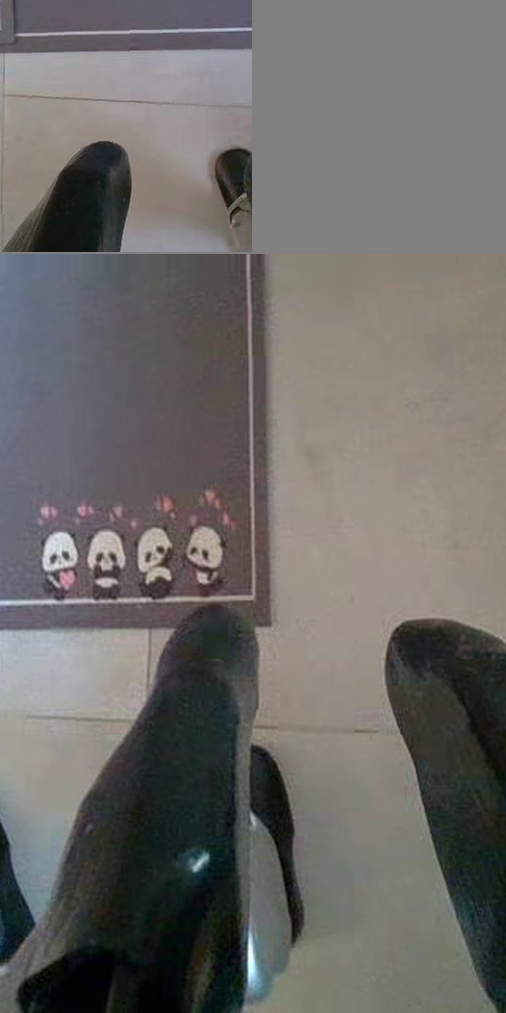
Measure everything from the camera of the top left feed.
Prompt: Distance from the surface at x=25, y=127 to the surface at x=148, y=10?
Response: Roughly 27.2 cm

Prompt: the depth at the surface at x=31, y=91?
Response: Roughly 68.2 cm

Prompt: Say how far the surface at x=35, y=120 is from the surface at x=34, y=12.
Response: Roughly 17.0 cm

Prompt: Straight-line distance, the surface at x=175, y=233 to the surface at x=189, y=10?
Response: Roughly 34.4 cm

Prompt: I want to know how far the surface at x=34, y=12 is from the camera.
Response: Roughly 66.0 cm

